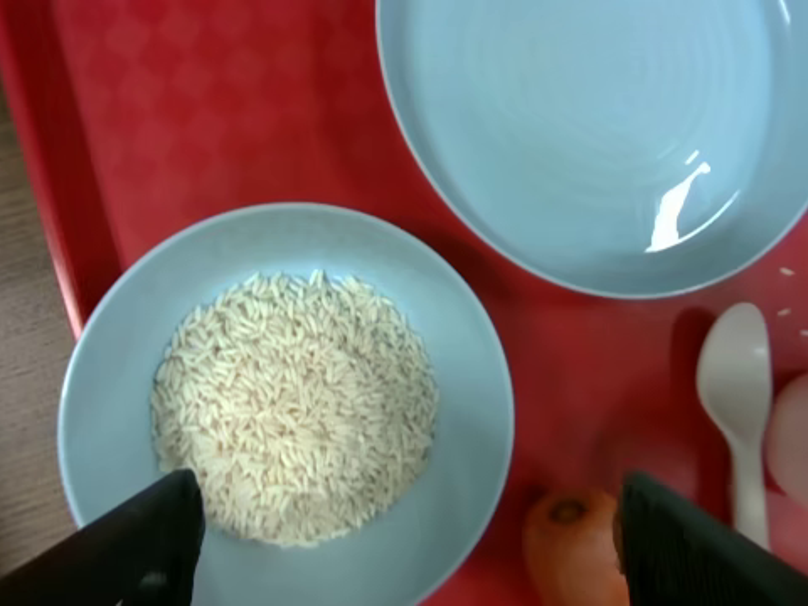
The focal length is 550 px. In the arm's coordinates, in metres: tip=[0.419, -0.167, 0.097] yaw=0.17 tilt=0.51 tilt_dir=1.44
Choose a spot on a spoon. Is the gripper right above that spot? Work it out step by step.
Spoon: pixel (734, 361)
Going straight down, the gripper lands at: (367, 414)
Gap right in the picture ~ 0.142 m
Gap up in the picture ~ 0.018 m
Picture right, in the arm's axes = (cos(yaw), sin(yaw)) = (cos(0.17), sin(0.17)) = (0.986, 0.169)
Picture up, in the arm's axes = (-sin(yaw), cos(yaw)) = (-0.169, 0.986)
Move = gap right * picture right + gap up * picture up = 0.142 * (0.986, 0.169) + 0.018 * (-0.169, 0.986) = (0.137, 0.042) m
Goal = tip + move = (0.419, -0.167) + (0.137, 0.042) = (0.556, -0.125) m
Distance to move = sqrt(0.137**2 + 0.042**2) = 0.143 m
Lined up (within 0.02 m)? 0.143 >= 0.02, so no
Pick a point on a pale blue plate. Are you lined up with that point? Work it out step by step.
Pale blue plate: pixel (386, 564)
Going straight down, the gripper lands at: (367, 414)
Gap right in the picture ~ 0.005 m
Gap up in the picture ~ -0.041 m
Picture right, in the arm's axes = (cos(yaw), sin(yaw)) = (cos(0.17), sin(0.17)) = (0.986, 0.169)
Picture up, in the arm's axes = (-sin(yaw), cos(yaw)) = (-0.169, 0.986)
Move = gap right * picture right + gap up * picture up = 0.005 * (0.986, 0.169) + (-0.041) * (-0.169, 0.986) = (0.012, -0.040) m
Goal = tip + move = (0.419, -0.167) + (0.012, -0.040) = (0.431, -0.207) m
Distance to move = sqrt(0.012**2 + (-0.040)**2) = 0.042 m
Lined up (within 0.02 m)? 0.042 >= 0.02, so no
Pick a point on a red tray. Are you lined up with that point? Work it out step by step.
Red tray: pixel (199, 106)
Going straight down, the gripper lands at: (367, 414)
Gap right in the picture ~ -0.058 m
Gap up in the picture ~ 0.103 m
Picture right, in the arm's axes = (cos(yaw), sin(yaw)) = (cos(0.17), sin(0.17)) = (0.986, 0.169)
Picture up, in the arm's axes = (-sin(yaw), cos(yaw)) = (-0.169, 0.986)
Move = gap right * picture right + gap up * picture up = -0.058 * (0.986, 0.169) + 0.103 * (-0.169, 0.986) = (-0.075, 0.092) m
Goal = tip + move = (0.419, -0.167) + (-0.075, 0.092) = (0.344, -0.075) m
Distance to move = sqrt((-0.075)**2 + 0.092**2) = 0.119 m
Lined up (within 0.02 m)? 0.119 >= 0.02, so no
